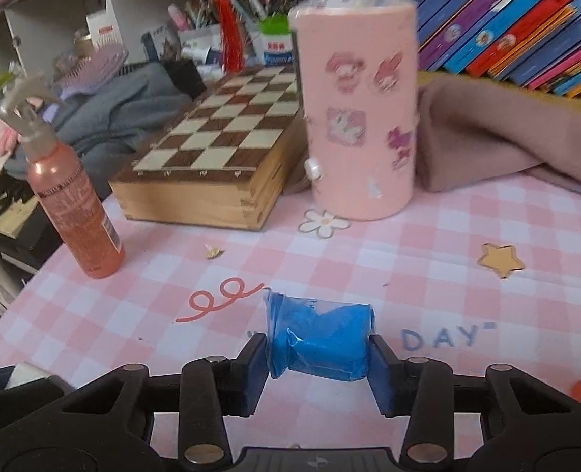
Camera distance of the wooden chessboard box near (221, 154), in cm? approximately 31.3 centimetres
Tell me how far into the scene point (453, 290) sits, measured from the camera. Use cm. approximately 23.9 centimetres
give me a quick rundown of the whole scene A shiny blue object sits between black gripper fingers on a pink checked cloth printed with stars, a flower and lettering. Behind it are an orange-pink spray bottle, a wooden box with a checkered top and a tall pink cylinder. Further back there's folded fabric and a row of colorful striped items at the top right.
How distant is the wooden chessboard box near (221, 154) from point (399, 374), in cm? approximately 25.8 centimetres
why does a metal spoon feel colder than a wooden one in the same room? Metal conducts heat away from your hand faster than wood does, so it feels colder even at the same temperature.
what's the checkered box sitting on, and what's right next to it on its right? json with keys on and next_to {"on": "pink checked cloth", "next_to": "pink cylinder"}
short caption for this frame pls Gripper at a shiny blue object on pink cloth
